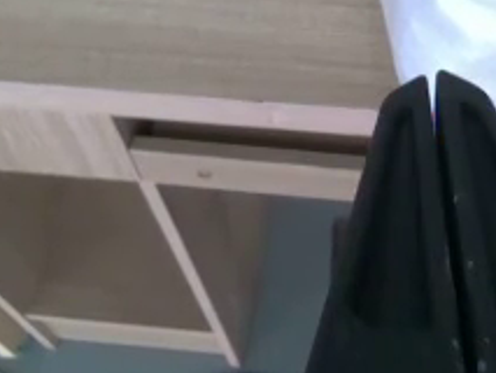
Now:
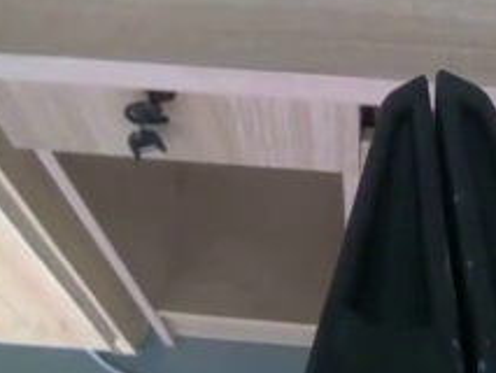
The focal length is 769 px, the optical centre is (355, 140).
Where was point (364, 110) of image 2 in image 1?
[117, 121]
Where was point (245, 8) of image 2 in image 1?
out of view
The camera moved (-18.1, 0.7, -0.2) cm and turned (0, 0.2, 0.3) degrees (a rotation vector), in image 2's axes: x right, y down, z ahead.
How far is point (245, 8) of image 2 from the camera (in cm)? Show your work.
Match in image 1: out of view, so can't triangulate
Depth: about 52.9 cm
